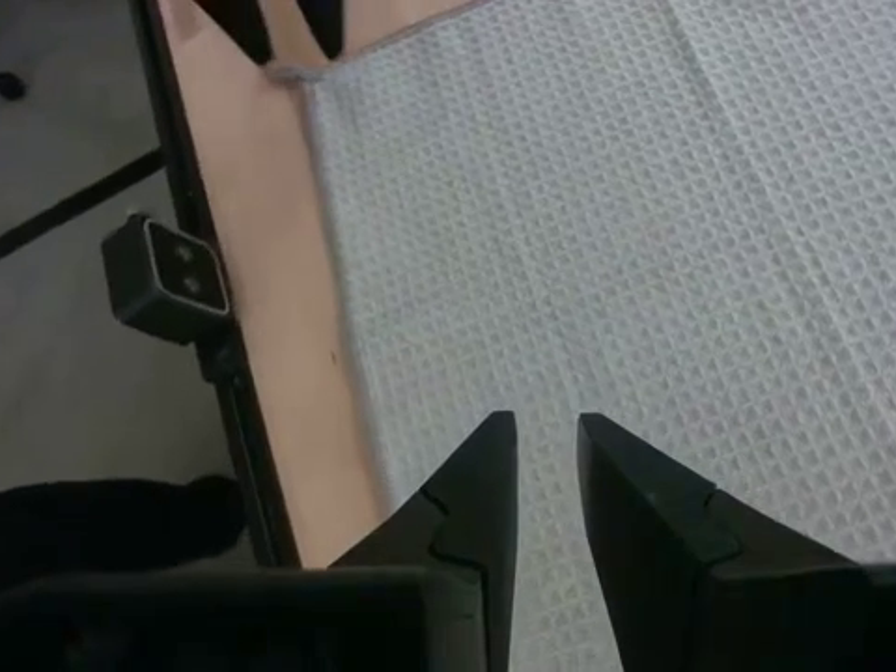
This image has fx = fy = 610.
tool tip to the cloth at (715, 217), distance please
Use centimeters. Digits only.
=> 18.3
